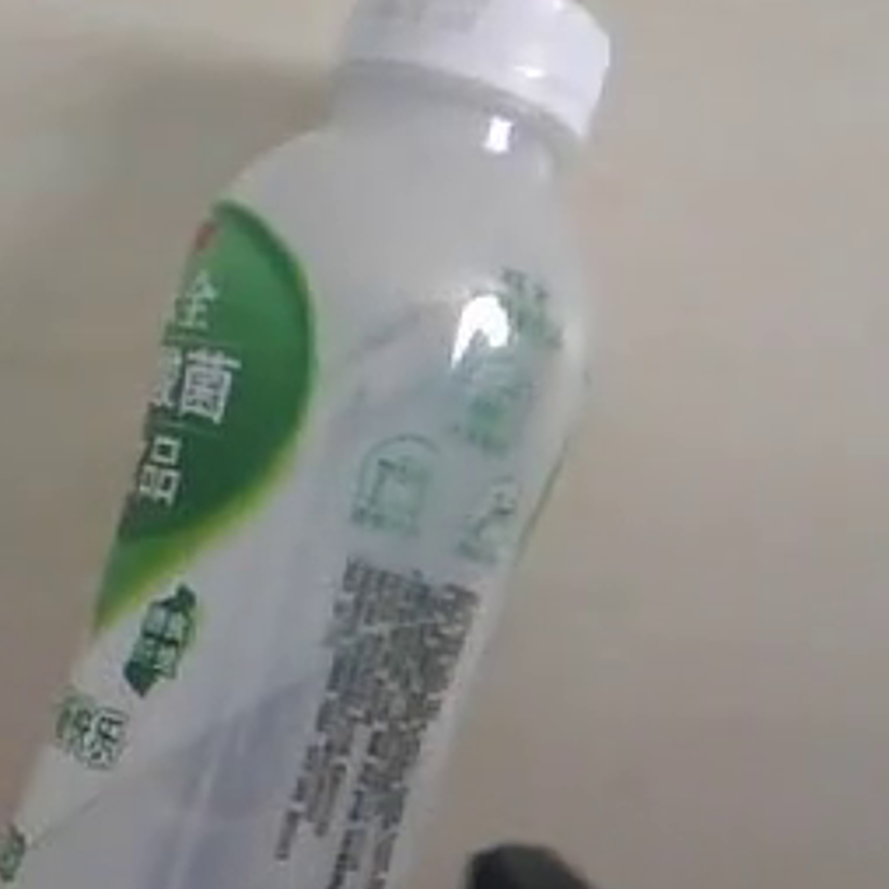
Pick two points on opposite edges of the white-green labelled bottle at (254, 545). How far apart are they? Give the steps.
Actual span ≈ 5.7 cm
Edge pixels: (125, 502), (490, 624)
Apparent span = √((490 − 125)² + (624 − 502)²) = 385 px
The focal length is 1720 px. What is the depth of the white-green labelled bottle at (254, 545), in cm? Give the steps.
Distance from the camera = focal length × actual span ÷ apparent span = 1720 × 5.7 ÷ 385 = 25.5 cm
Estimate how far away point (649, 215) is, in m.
0.309
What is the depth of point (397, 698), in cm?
24.4
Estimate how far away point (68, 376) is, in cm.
31.8
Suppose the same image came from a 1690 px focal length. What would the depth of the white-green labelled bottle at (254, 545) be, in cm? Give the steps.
Distance from the camera = focal length × actual span ÷ apparent span = 1690 × 5.7 ÷ 385 = 25.0 cm
